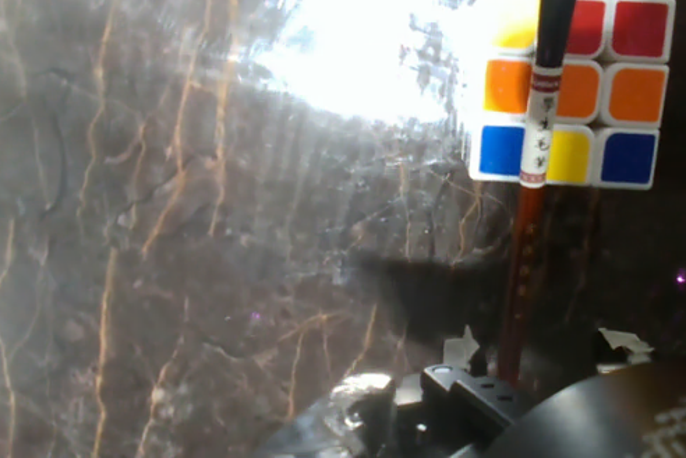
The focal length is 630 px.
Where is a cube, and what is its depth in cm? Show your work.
Pixel: (625, 145)
Endpoints: (594, 156), (654, 160)
Size in the image = √((654 - 594)² + (160 - 156)²) = 60 px
Physical size ≈ 1.8 cm
Depth = focal length · physical size / size in the image = 630 · 1.8 / 60 = 18.9 cm
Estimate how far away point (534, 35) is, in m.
0.177
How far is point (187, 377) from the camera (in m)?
0.263
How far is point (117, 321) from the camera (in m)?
0.258
